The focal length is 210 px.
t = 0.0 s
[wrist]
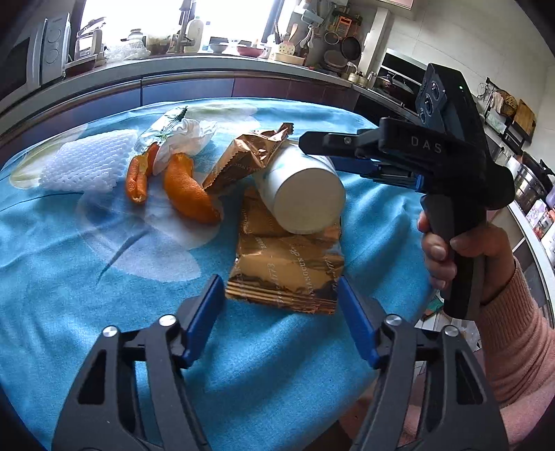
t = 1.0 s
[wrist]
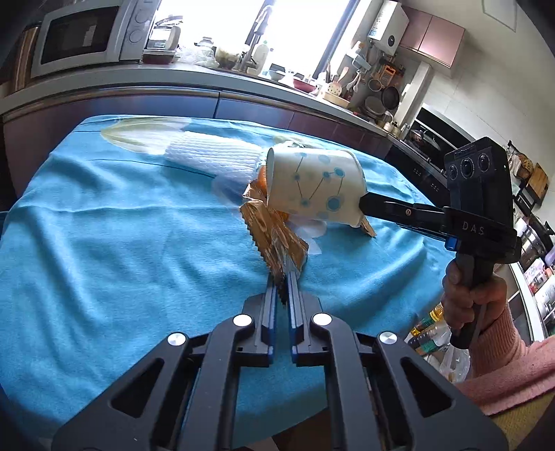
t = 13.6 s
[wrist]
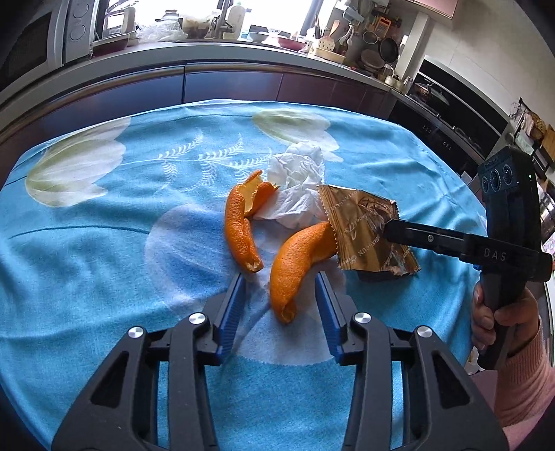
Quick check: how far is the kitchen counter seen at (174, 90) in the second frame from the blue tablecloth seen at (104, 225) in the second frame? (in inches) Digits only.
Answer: 19.9
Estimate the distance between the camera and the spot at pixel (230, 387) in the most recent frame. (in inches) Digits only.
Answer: 3.3
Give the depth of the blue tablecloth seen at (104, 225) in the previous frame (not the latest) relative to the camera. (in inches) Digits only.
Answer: 5.1
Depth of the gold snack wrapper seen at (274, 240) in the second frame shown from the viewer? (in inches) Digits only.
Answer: 5.3
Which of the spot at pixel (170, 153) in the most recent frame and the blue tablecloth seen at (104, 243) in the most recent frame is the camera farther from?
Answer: spot at pixel (170, 153) in the most recent frame
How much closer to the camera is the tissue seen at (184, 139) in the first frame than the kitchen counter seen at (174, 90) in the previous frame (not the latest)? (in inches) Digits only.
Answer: 10.8
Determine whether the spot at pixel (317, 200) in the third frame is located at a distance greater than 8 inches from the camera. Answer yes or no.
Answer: No
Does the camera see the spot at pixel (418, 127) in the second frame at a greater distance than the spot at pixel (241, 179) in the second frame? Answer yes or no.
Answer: Yes
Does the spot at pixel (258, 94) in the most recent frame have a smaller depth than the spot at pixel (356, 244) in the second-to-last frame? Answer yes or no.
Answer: No
